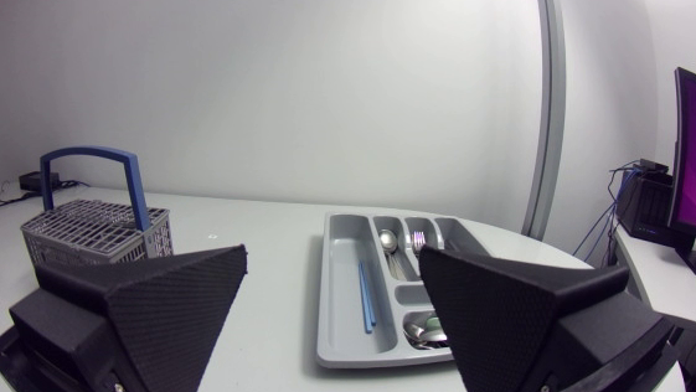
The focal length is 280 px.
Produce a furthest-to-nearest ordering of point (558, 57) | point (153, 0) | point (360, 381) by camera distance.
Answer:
point (153, 0), point (558, 57), point (360, 381)

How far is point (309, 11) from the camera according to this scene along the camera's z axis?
663 millimetres

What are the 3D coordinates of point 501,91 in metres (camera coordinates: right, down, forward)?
(0.496, -0.327, 0.762)

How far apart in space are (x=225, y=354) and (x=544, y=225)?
0.75 m

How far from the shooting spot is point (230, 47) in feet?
2.21

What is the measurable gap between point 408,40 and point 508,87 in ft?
1.19

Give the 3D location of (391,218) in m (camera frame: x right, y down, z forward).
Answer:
(0.088, 0.047, 0.569)

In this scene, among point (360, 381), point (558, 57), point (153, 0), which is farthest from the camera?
point (153, 0)

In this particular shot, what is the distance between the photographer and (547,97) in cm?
55.2

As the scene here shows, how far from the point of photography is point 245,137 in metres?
0.75

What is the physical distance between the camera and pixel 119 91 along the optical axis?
2.190 ft

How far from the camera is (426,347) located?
274 mm

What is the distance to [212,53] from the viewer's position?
2.213 ft

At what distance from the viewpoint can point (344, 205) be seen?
2.722 ft

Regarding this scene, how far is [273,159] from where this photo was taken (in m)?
0.78

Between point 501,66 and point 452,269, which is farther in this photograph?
point 501,66

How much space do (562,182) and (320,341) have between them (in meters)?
1.04

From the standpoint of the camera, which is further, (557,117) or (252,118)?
(252,118)

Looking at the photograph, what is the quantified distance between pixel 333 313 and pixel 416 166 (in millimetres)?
566

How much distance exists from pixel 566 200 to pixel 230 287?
118.7cm

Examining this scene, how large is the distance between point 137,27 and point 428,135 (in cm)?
102.1

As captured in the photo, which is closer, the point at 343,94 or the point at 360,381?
the point at 360,381

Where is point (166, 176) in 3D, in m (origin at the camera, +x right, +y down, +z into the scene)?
(-0.576, -0.055, 0.766)
